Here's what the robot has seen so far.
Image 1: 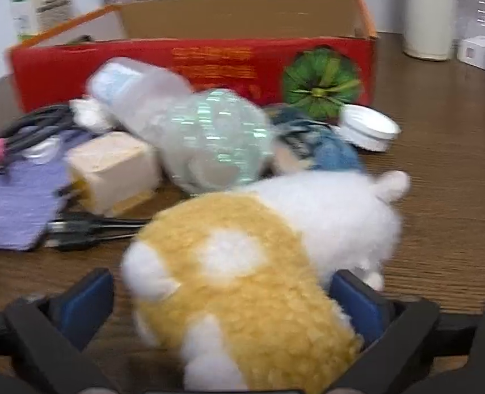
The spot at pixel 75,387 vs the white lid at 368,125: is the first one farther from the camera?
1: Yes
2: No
2

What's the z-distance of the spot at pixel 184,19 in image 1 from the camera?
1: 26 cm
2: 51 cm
2

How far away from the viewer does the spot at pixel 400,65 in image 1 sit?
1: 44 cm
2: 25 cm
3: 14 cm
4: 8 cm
1

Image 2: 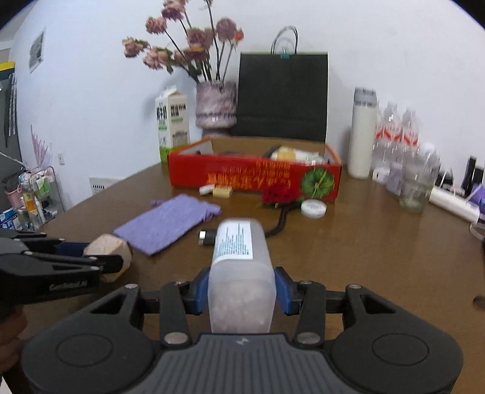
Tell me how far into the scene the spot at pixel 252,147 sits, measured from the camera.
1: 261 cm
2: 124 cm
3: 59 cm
3

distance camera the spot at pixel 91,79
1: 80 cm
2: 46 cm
1

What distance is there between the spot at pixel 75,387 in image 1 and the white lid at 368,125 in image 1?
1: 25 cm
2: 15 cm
1

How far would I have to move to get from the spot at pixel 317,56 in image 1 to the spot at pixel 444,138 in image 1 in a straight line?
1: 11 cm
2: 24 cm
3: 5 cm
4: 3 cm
1

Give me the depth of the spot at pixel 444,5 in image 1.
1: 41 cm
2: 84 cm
1

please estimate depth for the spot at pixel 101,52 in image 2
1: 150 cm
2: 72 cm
2

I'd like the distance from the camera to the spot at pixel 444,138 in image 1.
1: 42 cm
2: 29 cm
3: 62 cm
2

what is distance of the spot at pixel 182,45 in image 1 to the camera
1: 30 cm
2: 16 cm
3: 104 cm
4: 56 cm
1

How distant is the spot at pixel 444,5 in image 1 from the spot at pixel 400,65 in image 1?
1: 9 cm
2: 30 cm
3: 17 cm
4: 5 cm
1

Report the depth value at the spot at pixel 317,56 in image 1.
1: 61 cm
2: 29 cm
2

